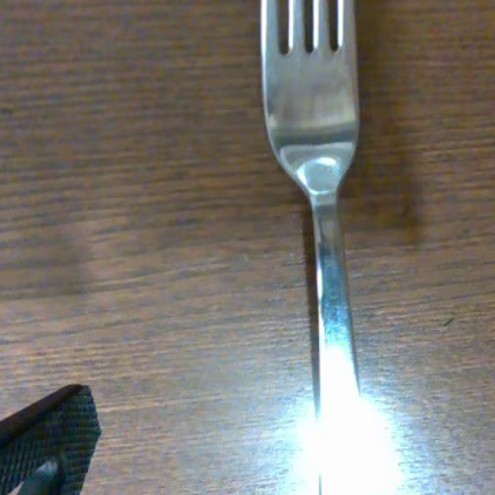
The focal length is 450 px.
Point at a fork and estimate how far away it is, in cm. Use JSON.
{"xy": [310, 74], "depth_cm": 11.6}
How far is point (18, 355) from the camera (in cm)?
12.1
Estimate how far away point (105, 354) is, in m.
0.12
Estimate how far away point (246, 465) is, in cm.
13.4
